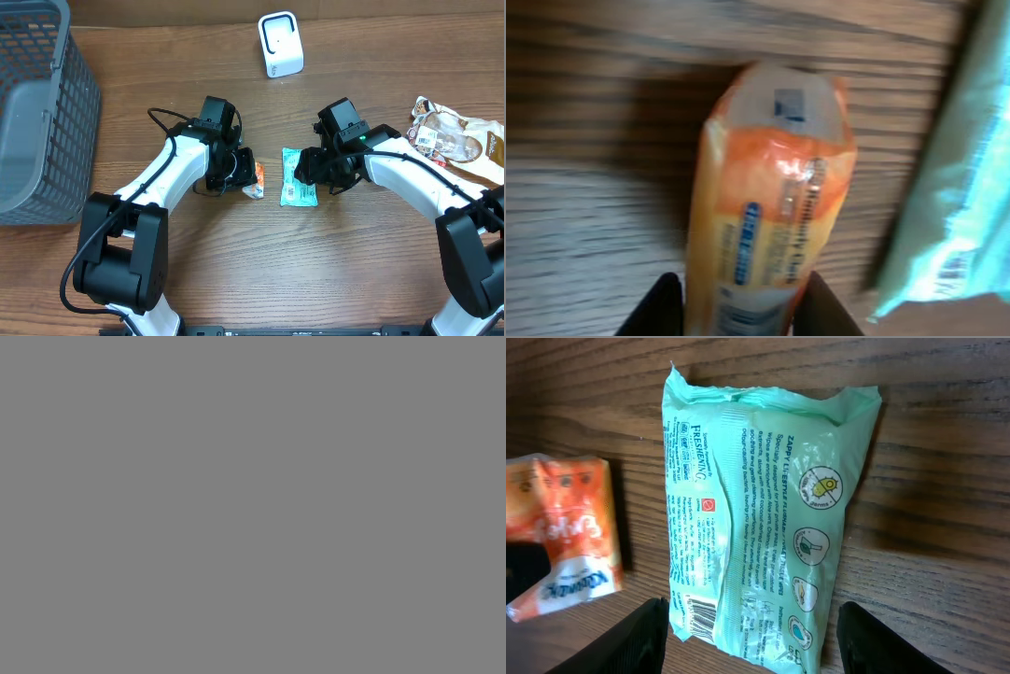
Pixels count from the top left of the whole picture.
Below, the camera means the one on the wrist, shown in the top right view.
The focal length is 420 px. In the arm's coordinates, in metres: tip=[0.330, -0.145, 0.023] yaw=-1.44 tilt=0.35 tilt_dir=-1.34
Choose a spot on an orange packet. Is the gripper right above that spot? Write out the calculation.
Orange packet: pixel (764, 197)
Going straight down, the gripper lands at: (730, 296)
Error right in the image ≈ 0.000 m
Error up in the image ≈ 0.035 m
Image right, in the arm's axes = (cos(yaw), sin(yaw)) = (cos(-1.44), sin(-1.44)) = (0.130, -0.991)
Image up, in the arm's axes = (-sin(yaw), cos(yaw)) = (0.991, 0.130)
Move = error right × image right + error up × image up = 0.000 × (0.130, -0.991) + 0.035 × (0.991, 0.130) = (0.035, 0.005) m
New position = tip + move = (0.330, -0.145) + (0.035, 0.005) = (0.365, -0.140) m
Length of the move = √(0.035² + 0.005²) = 0.035 m
Lined up (within 0.02 m)? 0.035 ≥ 0.02, so no
